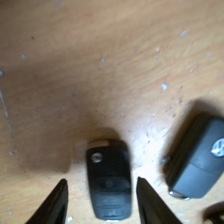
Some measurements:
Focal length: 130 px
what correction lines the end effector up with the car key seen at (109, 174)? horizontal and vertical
0.6 cm to the right; 1.6 cm up
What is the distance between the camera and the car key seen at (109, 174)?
8.4 cm
